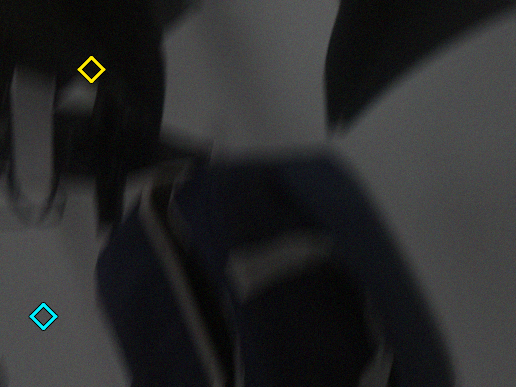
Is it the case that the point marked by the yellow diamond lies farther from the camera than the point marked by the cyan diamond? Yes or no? No
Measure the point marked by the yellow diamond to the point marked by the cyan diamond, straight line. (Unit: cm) ~53.6 cm
